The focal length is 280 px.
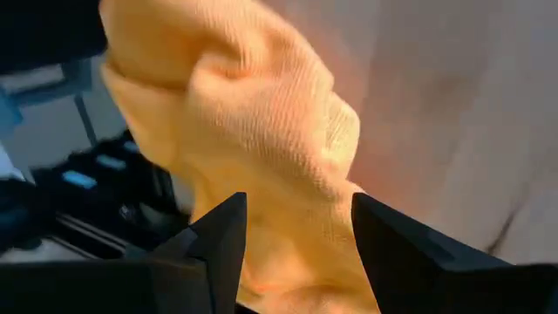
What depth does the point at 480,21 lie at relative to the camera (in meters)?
0.105

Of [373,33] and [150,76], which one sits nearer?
[373,33]

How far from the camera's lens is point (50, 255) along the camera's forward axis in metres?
0.384

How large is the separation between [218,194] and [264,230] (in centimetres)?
3.3

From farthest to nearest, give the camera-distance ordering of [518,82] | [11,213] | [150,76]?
[11,213]
[150,76]
[518,82]

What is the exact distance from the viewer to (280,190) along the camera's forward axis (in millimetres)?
133

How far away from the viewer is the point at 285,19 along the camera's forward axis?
0.134 metres

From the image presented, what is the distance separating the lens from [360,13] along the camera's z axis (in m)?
0.120

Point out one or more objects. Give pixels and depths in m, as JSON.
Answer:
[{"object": "cloth", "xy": [279, 131], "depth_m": 0.114}]

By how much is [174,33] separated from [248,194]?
8.5cm

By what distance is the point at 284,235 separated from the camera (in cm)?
15.7

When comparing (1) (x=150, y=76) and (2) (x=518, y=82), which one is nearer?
(2) (x=518, y=82)

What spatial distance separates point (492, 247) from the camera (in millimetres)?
146

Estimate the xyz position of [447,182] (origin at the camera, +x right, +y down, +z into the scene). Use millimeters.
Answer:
(84, 13, 140)

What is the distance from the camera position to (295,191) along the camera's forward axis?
0.129 meters

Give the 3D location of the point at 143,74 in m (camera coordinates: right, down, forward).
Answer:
(-0.078, -0.047, 0.159)

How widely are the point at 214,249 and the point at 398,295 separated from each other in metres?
0.049

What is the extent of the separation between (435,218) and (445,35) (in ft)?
0.306
